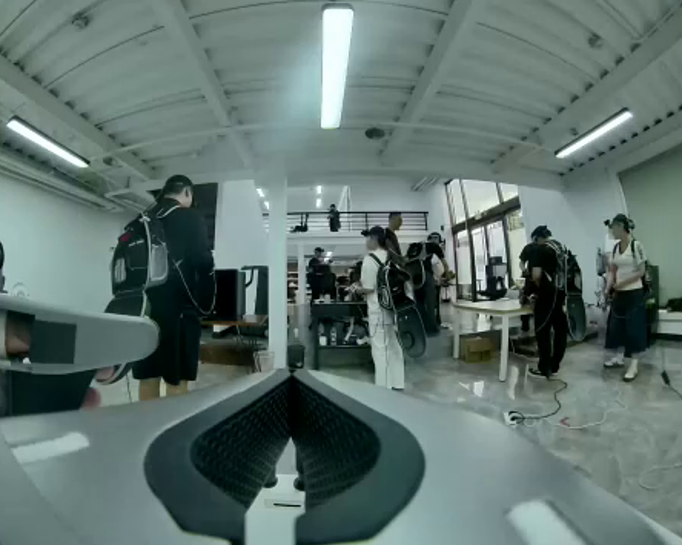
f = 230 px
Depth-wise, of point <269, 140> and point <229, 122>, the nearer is point <229, 122>.
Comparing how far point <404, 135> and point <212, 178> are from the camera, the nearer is point <404, 135>.
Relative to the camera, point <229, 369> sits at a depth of 2.56 m.
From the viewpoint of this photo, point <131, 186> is 2.67 m away.
